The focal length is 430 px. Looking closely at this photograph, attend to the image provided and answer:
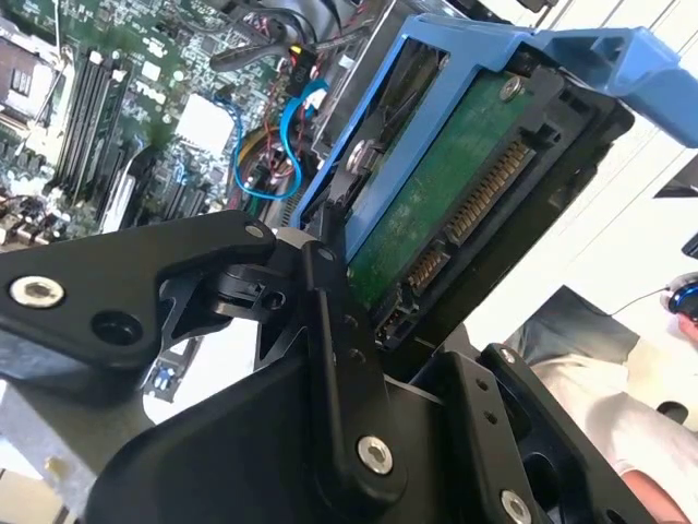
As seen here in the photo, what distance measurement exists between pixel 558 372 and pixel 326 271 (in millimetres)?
922

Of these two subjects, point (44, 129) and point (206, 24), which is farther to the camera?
point (44, 129)

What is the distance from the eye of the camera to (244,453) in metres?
0.06

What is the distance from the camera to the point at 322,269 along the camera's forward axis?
10.8 centimetres

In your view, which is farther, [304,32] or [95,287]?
[304,32]

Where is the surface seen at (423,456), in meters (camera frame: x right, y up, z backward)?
(0.014, -0.037, -0.080)

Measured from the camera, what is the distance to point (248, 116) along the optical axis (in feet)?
1.33

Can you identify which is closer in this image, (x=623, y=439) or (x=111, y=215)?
(x=111, y=215)

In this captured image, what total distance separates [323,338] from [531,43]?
0.08 m

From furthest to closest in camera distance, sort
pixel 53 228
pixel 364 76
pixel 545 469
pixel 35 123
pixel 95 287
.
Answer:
1. pixel 53 228
2. pixel 35 123
3. pixel 364 76
4. pixel 545 469
5. pixel 95 287

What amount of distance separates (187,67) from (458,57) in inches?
13.11

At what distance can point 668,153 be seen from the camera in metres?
0.44

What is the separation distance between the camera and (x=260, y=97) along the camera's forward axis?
1.302 ft

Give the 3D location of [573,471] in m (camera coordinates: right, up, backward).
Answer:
(0.048, -0.045, -0.090)

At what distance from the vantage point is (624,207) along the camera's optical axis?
0.47 metres

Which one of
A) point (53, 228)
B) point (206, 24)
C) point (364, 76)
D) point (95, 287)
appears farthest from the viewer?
point (53, 228)

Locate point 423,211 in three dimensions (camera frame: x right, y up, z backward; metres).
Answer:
(0.020, 0.013, -0.113)

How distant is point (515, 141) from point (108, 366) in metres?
0.09

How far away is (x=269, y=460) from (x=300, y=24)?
384 millimetres

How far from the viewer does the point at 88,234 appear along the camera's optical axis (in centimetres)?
45.9

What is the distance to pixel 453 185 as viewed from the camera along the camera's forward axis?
0.348ft

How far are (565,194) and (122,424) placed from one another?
9.2 centimetres

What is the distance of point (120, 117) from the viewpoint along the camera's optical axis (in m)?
0.40
